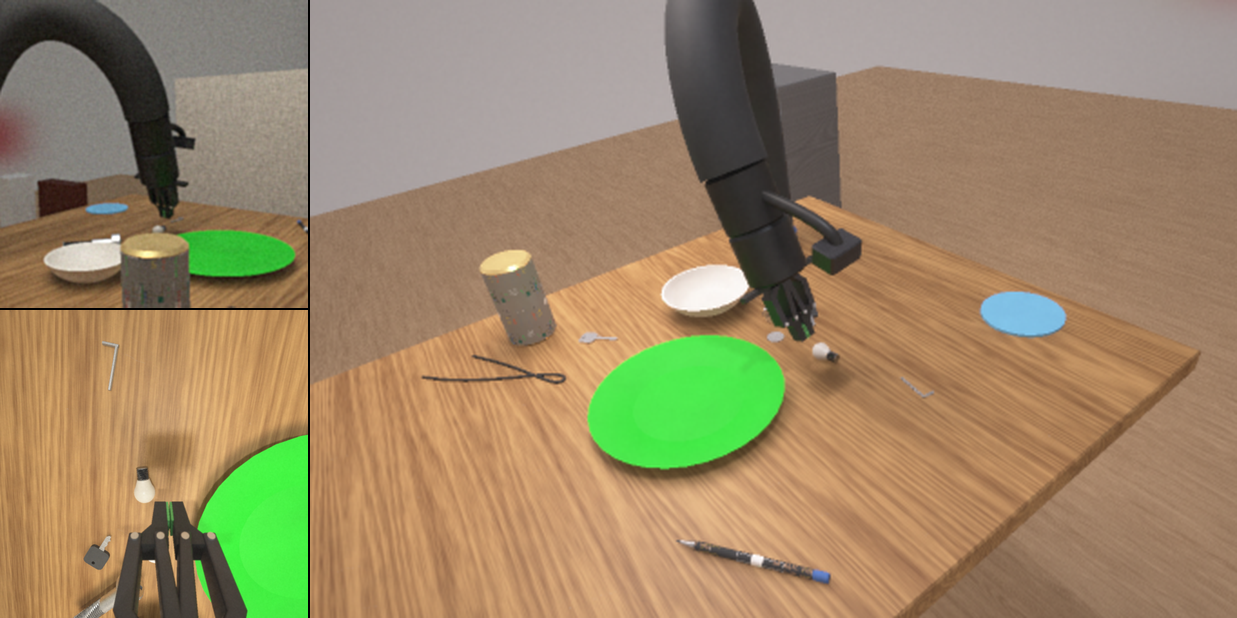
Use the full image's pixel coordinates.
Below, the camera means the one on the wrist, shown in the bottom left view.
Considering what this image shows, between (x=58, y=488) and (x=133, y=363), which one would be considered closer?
(x=133, y=363)

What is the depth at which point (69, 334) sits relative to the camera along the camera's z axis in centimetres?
15.2

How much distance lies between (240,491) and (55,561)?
22.7cm

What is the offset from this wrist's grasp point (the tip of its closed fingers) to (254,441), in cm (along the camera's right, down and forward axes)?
(8.5, -5.7, 2.8)

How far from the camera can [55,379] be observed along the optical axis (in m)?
0.160

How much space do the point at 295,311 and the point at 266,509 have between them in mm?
172

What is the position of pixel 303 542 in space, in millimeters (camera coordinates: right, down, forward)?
(151, 79, 164)

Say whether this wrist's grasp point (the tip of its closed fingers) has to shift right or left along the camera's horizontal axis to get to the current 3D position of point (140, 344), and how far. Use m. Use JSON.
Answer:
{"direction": "left", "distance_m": 0.023}

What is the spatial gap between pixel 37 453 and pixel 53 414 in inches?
1.81

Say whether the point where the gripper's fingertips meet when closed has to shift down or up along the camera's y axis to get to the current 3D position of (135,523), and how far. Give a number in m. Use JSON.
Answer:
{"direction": "down", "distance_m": 0.031}

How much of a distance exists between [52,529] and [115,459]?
0.115m

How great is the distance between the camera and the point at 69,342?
15.3 cm

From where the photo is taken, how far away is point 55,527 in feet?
0.626

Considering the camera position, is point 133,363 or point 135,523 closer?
point 133,363

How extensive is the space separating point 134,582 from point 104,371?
16.8 cm

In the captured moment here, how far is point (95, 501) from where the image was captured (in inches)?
7.10

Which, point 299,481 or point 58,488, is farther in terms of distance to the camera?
point 58,488

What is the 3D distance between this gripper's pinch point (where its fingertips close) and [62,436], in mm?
132

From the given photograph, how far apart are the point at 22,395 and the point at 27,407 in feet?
0.040

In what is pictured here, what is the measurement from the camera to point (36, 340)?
0.155 m

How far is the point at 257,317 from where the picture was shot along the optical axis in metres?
0.137

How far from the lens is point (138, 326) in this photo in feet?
0.478

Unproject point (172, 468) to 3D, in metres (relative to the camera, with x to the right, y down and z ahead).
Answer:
(0.018, 0.004, 0.166)

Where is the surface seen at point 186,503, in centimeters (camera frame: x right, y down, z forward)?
(3.4, 4.2, 17.2)

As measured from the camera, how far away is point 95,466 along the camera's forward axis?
0.568 ft
